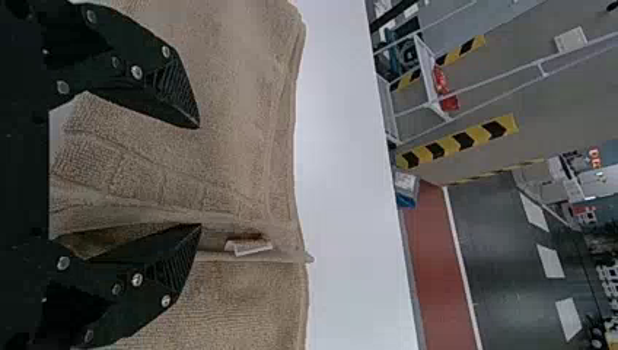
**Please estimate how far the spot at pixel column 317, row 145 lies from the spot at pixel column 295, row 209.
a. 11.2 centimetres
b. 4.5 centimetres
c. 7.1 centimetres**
a. 11.2 centimetres

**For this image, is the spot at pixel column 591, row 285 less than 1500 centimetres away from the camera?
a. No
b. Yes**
b. Yes

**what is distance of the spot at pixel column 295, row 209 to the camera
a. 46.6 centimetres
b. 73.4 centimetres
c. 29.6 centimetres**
c. 29.6 centimetres

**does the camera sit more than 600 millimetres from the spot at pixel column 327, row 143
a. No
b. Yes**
a. No

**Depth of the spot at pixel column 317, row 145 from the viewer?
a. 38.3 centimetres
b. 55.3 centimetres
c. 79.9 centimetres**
a. 38.3 centimetres

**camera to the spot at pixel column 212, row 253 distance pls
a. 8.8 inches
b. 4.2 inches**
a. 8.8 inches

